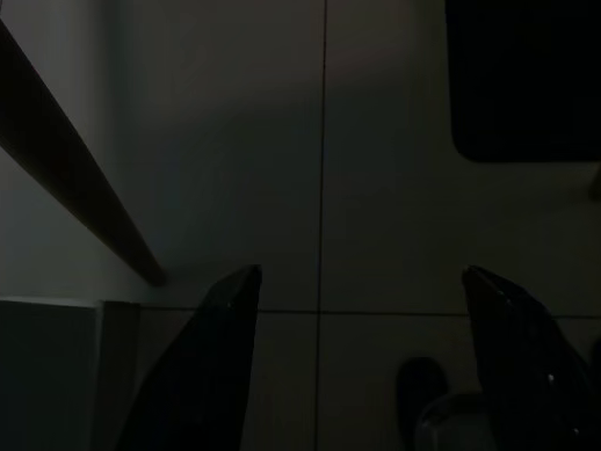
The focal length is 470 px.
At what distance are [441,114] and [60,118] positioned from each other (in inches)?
22.98

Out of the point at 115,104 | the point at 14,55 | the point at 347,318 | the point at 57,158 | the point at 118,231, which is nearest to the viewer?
the point at 14,55

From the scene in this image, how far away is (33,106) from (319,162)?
482 mm

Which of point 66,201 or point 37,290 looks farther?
point 37,290

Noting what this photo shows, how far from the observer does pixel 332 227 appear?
29.39 inches

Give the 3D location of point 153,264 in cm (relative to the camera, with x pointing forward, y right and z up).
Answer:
(68.7, -21.2, -5.7)

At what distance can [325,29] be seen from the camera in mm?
832

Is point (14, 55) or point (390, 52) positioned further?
point (390, 52)

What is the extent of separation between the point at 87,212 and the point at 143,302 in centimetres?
30.3

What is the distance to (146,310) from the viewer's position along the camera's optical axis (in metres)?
0.756

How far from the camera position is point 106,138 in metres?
0.844

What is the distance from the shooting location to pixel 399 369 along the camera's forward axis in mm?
682

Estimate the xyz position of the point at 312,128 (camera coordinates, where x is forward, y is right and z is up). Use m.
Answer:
(0.793, 0.022, 0.165)

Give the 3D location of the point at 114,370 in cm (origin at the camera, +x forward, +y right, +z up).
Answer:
(68.6, -26.9, -21.0)

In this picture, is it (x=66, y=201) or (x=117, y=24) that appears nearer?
(x=66, y=201)

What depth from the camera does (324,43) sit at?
827mm

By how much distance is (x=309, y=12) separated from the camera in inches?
33.18

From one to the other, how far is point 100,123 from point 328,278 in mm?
498

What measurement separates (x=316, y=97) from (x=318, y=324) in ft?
1.256

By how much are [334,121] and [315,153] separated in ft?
0.220

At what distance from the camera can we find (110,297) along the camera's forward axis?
76.9 centimetres

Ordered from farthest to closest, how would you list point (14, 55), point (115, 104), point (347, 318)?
point (115, 104) → point (347, 318) → point (14, 55)

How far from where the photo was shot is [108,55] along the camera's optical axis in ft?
2.894
